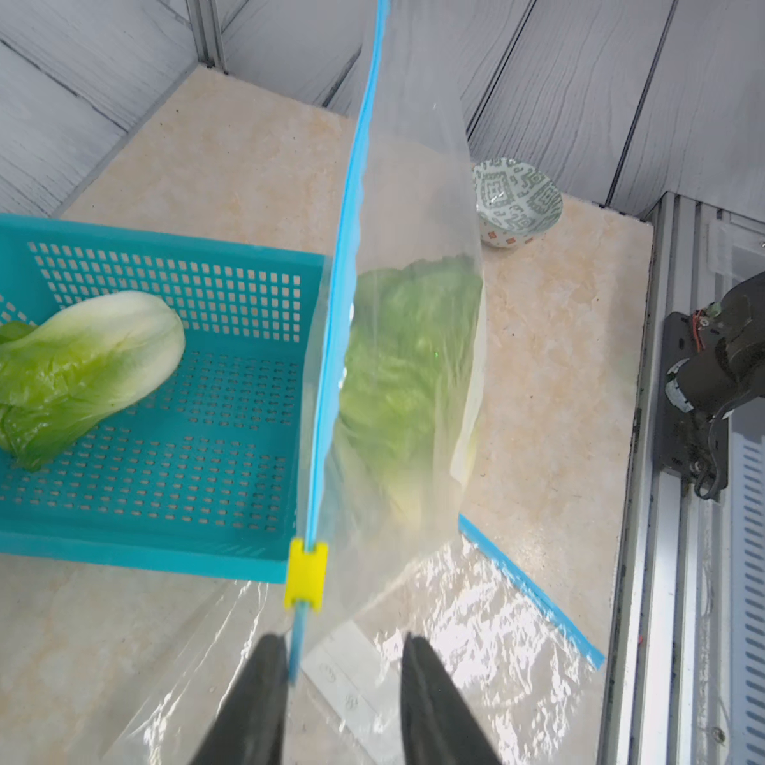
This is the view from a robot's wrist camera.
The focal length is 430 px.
Prompt: Is the gripper to the left of the basket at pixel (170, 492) in the image? Return a boolean.
Response: False

Prompt: How far ahead of your fingertips is the basket, counting only the way the gripper faces? Measure in mm.
Response: 240

